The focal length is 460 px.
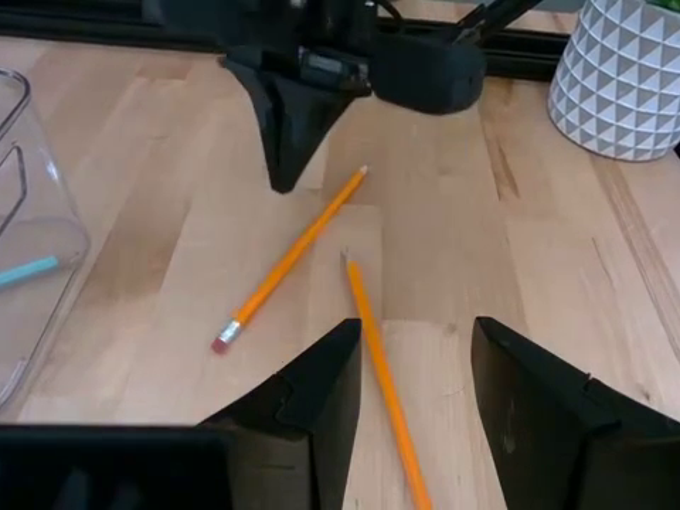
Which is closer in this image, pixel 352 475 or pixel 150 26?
pixel 352 475

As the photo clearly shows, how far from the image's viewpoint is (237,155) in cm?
38.1

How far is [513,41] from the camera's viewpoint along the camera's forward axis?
1.567ft

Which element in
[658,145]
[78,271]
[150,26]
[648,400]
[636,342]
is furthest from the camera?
[150,26]

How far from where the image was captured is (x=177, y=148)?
385mm

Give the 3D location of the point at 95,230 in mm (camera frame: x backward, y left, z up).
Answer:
(-327, 166, 17)

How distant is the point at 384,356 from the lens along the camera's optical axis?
0.876 ft

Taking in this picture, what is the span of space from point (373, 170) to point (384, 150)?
0.092 feet

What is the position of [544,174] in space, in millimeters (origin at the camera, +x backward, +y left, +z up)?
(-376, -174, 68)

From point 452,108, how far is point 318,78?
0.074 m

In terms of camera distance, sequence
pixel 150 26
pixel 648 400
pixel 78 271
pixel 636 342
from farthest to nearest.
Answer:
pixel 150 26, pixel 78 271, pixel 636 342, pixel 648 400

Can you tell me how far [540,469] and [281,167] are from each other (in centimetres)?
23.3

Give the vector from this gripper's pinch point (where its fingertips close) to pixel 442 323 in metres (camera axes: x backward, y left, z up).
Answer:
(-0.175, -0.045, -0.023)

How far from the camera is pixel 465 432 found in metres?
0.240

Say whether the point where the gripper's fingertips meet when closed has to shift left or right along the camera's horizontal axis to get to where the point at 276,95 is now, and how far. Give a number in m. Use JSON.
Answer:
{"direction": "left", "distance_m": 0.053}

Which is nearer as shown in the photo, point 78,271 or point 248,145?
point 78,271

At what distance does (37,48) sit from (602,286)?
0.552 metres

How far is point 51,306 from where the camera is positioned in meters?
0.287

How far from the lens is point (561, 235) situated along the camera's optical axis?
0.333m

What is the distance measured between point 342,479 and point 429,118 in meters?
0.392

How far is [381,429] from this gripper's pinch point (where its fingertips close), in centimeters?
15.2

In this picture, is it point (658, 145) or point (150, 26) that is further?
point (150, 26)

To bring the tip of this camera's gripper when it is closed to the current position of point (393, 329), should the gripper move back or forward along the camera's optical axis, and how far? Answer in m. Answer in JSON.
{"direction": "forward", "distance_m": 0.172}

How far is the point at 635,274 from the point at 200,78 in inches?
16.28

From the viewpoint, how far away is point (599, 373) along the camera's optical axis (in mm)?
262

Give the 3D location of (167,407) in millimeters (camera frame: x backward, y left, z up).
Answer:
(-248, 90, -80)

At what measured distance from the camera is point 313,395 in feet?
0.222
